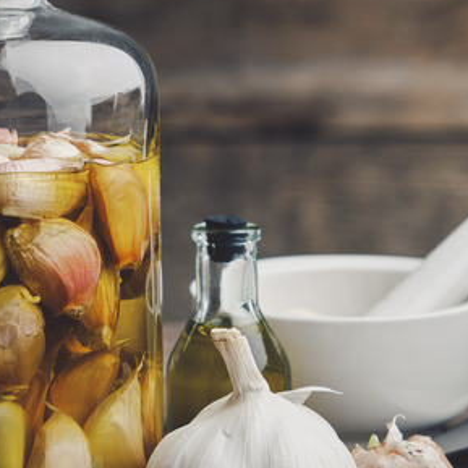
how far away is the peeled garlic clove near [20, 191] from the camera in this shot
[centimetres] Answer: approximately 57.5 cm
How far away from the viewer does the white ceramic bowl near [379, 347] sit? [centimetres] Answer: approximately 66.0 cm
